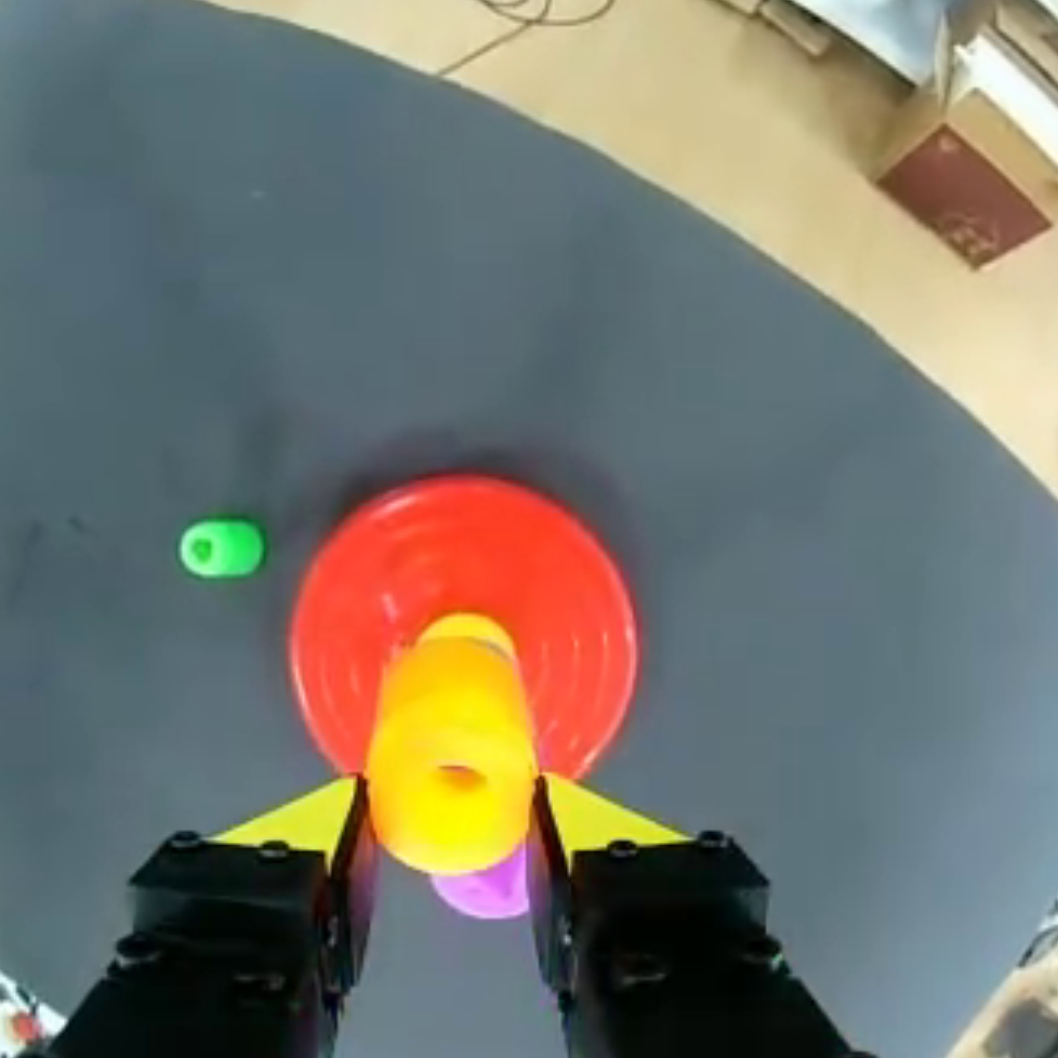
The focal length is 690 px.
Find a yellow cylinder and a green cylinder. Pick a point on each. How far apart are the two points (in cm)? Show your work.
Yellow cylinder: pixel (452, 770), depth: about 12.4 cm
Green cylinder: pixel (222, 550), depth: about 30.8 cm
Offset in the image plane: about 12.0 cm
Depth offset = 30.8 - 12.4 = 18.4 cm
Distance = sqrt(offset in the image plane^2 + depth offset^2) = sqrt(12.0^2 + 18.4^2) = 22.0 cm
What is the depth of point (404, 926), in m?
0.350
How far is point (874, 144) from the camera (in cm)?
112.8
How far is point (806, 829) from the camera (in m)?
0.356
